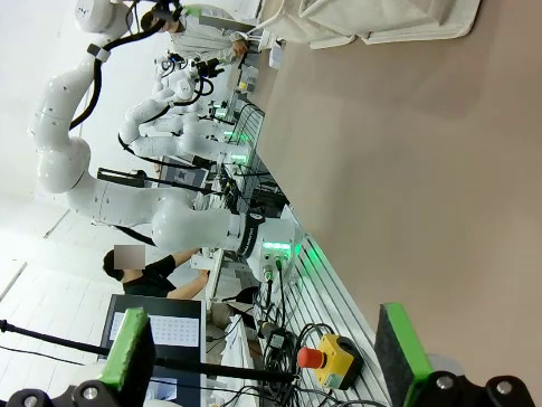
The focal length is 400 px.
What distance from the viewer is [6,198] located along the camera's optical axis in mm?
4177

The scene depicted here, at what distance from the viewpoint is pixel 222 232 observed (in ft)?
3.553

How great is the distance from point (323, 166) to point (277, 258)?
19.06 inches

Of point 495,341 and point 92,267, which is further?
point 92,267

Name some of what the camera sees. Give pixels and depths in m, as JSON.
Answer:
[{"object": "brown tabletop", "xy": [469, 183], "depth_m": 0.324}]

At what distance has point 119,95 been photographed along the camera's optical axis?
4.206 meters

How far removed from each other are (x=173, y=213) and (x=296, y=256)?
13.51 inches

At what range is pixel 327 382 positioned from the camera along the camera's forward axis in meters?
0.669

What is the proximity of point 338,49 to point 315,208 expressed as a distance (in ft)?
1.012

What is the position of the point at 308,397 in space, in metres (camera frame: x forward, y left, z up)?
(0.816, -0.083, -0.421)

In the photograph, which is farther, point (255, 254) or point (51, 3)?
point (51, 3)

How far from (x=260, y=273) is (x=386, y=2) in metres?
0.883

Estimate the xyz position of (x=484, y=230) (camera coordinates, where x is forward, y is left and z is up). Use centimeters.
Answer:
(29.5, -17.1, -2.1)

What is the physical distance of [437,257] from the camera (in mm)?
346

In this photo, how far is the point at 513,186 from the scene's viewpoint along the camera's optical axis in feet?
0.900

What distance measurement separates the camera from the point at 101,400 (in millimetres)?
86

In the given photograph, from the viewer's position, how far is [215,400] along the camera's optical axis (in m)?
1.373
